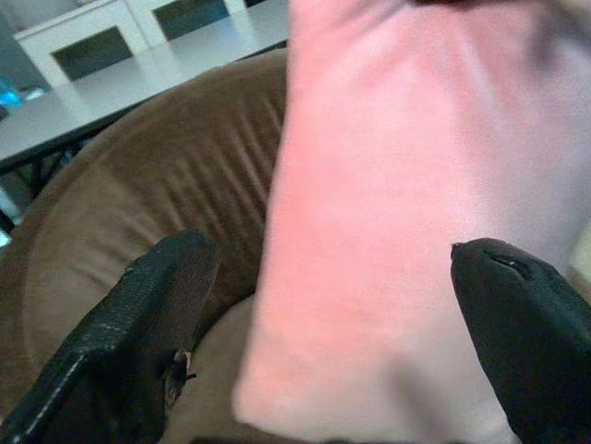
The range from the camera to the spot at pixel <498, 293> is 7.9 centimeters.
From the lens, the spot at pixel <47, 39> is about 114.1 centimeters away.
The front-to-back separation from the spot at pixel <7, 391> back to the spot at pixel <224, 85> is 17.9 centimeters.
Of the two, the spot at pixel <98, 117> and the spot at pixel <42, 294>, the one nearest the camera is the spot at pixel <42, 294>.
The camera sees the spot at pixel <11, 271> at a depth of 51.4 centimeters.
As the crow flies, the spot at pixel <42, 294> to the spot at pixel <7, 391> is 12.0 centimeters.
